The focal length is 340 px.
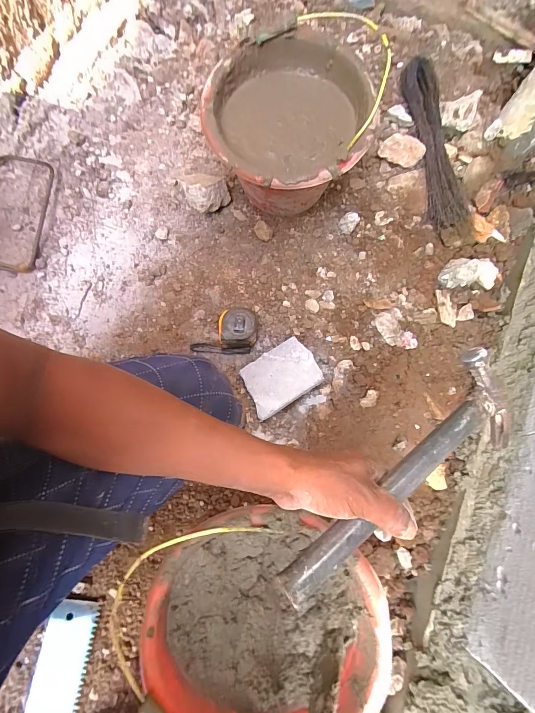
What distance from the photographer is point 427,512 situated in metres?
0.638

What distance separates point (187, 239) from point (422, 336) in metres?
0.544

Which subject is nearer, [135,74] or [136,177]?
[136,177]

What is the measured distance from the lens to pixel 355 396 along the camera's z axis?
0.681m

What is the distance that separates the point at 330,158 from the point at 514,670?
821 mm

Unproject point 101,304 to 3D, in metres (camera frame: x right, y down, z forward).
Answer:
(-0.345, -0.108, 0.704)

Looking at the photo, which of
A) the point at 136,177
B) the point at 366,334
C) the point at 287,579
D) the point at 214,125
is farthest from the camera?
the point at 136,177

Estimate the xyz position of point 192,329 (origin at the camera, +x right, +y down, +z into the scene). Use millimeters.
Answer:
(-153, -55, 695)

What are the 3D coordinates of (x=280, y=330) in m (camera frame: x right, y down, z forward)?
(0.027, -0.054, 0.707)

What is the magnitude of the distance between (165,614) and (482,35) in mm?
1450

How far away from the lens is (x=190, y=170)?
0.788 m

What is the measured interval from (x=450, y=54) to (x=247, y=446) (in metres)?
1.168

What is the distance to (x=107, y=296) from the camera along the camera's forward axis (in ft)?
2.321

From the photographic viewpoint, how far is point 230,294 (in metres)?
0.719

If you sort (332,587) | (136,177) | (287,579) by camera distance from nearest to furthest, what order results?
(287,579) < (332,587) < (136,177)

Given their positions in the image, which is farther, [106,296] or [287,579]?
[106,296]

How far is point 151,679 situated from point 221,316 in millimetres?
534

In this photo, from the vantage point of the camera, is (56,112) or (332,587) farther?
(56,112)

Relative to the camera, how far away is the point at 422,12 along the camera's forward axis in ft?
2.999

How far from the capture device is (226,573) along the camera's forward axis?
0.435 m

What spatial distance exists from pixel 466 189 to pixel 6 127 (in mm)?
1080

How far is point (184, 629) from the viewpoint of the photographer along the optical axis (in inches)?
17.00

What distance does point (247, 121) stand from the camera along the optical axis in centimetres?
63.5
